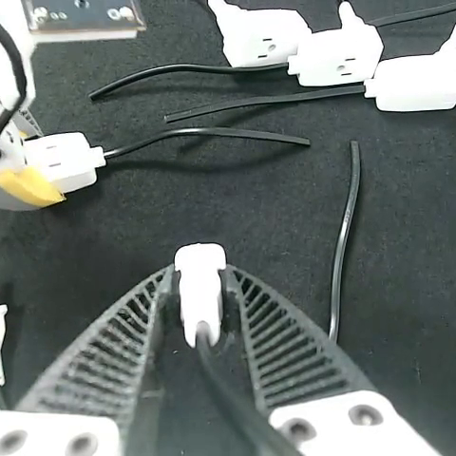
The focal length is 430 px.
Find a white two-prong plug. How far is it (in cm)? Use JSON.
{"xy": [199, 286], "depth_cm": 12.5}
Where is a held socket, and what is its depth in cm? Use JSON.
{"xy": [60, 161], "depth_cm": 23.9}
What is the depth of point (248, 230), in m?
0.24
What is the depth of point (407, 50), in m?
0.29
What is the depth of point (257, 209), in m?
0.25
